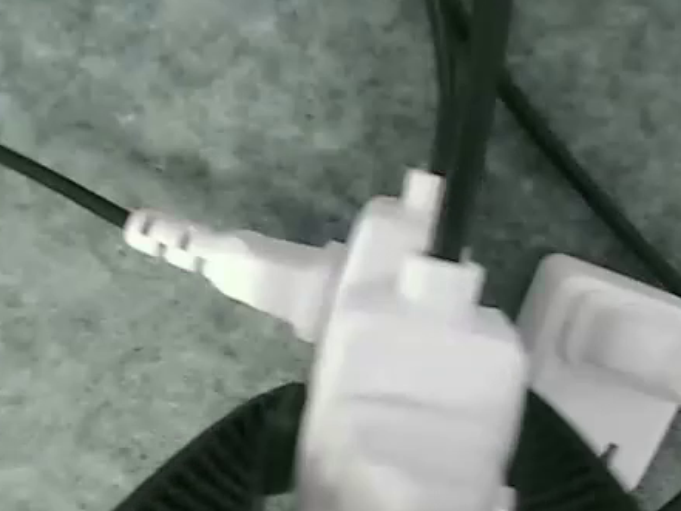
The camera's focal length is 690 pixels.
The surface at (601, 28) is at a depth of 13.1 cm.
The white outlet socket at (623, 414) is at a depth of 12.3 cm.
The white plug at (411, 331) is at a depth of 10.0 cm.
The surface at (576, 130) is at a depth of 13.5 cm.
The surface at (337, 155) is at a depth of 14.0 cm.
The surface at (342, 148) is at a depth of 13.9 cm.
